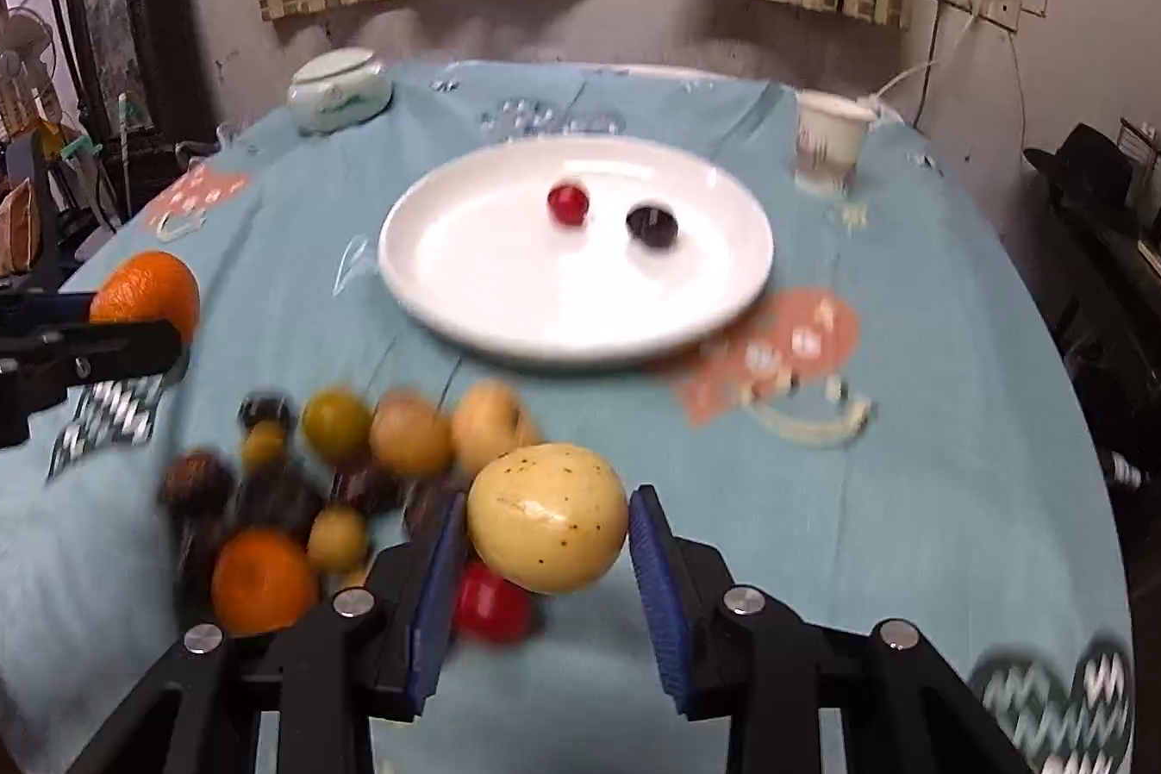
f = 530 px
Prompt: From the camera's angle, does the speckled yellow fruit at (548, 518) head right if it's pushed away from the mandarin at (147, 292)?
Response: Yes

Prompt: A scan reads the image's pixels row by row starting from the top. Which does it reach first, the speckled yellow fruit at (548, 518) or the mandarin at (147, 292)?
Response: The mandarin

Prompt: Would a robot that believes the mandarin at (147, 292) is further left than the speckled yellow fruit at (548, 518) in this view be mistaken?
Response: No

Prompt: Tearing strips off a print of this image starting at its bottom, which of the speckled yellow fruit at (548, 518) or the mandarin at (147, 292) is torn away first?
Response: The speckled yellow fruit

